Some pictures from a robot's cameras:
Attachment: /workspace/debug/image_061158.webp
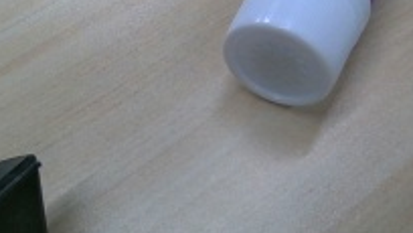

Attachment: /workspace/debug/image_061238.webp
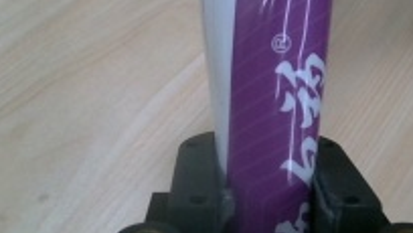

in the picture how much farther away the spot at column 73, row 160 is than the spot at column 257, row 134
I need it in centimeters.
8.5 centimetres farther.
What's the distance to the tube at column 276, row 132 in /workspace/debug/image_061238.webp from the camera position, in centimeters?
Maybe 8.3 centimetres.
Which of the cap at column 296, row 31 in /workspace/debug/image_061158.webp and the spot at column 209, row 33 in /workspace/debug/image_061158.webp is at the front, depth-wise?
That's the cap at column 296, row 31 in /workspace/debug/image_061158.webp.
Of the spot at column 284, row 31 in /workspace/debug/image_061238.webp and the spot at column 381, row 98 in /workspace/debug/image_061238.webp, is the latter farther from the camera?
yes
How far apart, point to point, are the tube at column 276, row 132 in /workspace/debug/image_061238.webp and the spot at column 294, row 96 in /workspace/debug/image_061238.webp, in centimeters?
Approximately 0.8 centimetres.
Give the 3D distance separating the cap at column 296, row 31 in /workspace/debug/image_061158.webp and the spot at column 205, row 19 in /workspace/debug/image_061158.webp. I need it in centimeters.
They're about 4.4 centimetres apart.
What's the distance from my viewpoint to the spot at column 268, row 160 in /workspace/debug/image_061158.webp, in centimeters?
Looks like 11.0 centimetres.
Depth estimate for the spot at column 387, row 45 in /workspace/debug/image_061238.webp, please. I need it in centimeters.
I'd estimate 22.1 centimetres.
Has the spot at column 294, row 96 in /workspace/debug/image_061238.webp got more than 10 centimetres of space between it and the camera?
no
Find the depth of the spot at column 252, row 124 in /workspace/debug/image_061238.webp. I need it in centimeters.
I'd say 8.4 centimetres.
